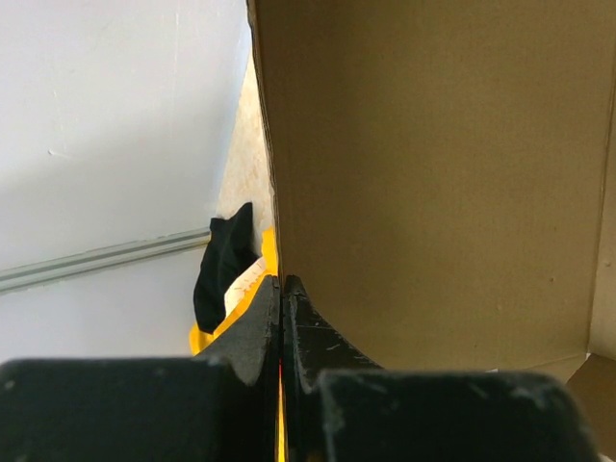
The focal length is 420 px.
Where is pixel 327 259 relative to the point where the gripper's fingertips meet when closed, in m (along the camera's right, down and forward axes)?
(0.018, -0.006, 0.043)

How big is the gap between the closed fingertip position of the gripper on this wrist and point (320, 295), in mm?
46

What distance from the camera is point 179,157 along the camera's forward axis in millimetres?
667

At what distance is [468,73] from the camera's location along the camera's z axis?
200mm

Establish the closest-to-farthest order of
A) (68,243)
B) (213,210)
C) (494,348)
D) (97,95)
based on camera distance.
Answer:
(494,348)
(97,95)
(68,243)
(213,210)

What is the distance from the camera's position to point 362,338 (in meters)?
0.202

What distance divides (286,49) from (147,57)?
0.416 m

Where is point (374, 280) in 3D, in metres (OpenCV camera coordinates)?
(0.032, 0.024, 0.203)

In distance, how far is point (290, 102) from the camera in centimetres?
17.3

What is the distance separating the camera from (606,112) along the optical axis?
0.220 metres

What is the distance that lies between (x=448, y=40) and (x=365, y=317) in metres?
0.134

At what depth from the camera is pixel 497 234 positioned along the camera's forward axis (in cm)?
22.2

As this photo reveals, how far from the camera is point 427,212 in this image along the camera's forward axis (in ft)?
0.686

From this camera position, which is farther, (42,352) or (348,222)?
(42,352)

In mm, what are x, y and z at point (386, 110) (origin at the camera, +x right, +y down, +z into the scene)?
(35, -55, 192)

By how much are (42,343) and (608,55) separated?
0.781 meters

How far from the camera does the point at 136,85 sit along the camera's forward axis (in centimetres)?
52.9

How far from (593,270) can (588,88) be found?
3.95 inches

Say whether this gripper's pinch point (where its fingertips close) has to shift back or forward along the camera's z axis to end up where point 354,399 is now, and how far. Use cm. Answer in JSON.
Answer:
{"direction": "back", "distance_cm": 11.7}

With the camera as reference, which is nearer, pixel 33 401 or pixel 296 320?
pixel 33 401

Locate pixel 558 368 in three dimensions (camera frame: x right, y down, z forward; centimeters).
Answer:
(14.7, 8.1, 25.1)

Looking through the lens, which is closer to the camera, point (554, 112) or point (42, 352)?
point (554, 112)

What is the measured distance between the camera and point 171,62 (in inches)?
20.77

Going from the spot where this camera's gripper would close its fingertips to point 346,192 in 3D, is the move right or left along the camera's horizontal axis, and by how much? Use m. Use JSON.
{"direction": "right", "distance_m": 0.026}

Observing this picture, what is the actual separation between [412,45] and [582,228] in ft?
0.458

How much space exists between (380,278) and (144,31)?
442 millimetres

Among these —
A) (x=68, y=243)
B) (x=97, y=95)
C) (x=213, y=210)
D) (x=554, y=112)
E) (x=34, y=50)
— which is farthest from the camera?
(x=213, y=210)
